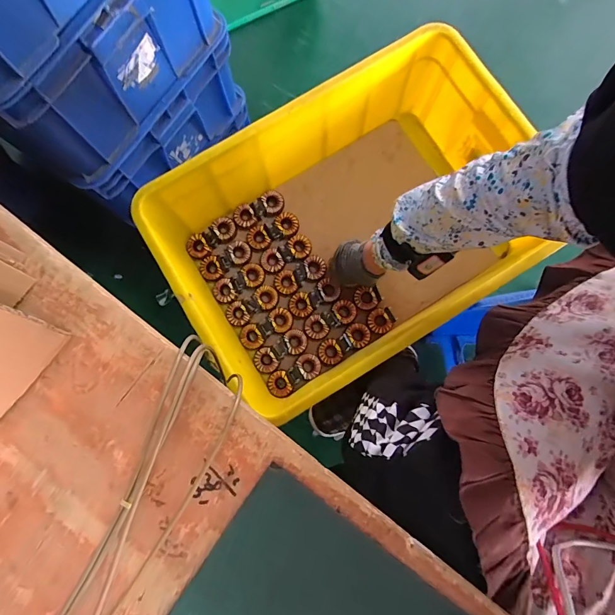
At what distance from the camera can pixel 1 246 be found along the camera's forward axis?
251 millimetres

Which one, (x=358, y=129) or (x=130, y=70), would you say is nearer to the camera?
(x=130, y=70)

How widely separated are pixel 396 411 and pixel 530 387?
0.12m

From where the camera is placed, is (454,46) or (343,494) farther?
(454,46)

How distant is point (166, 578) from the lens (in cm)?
22.9

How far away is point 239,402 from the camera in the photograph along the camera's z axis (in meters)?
0.25

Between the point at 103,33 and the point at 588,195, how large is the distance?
59.8 cm

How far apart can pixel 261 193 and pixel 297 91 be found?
524mm

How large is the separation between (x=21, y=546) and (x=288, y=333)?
0.48 metres

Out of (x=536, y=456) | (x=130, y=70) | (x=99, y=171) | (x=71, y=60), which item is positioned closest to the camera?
(x=536, y=456)

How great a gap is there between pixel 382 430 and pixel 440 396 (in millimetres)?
63

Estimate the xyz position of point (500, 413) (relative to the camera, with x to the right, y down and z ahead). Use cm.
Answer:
(16.1, 8.9, 29.7)

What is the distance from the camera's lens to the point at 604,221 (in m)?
0.24

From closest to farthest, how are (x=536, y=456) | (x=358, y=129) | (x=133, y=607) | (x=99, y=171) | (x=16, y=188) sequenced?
(x=133, y=607) < (x=536, y=456) < (x=99, y=171) < (x=358, y=129) < (x=16, y=188)

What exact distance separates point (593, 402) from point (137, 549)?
37.0cm

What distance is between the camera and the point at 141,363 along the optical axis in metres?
0.25

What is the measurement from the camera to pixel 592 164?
226 mm

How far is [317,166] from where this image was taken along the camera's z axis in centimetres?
73.2

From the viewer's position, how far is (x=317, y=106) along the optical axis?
584 mm

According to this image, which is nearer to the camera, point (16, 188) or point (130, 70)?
point (130, 70)

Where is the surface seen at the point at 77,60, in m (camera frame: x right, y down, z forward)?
(-0.304, -0.327, 0.471)

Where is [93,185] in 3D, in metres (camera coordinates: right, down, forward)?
(-0.369, -0.210, 0.612)

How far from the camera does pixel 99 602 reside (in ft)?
0.74
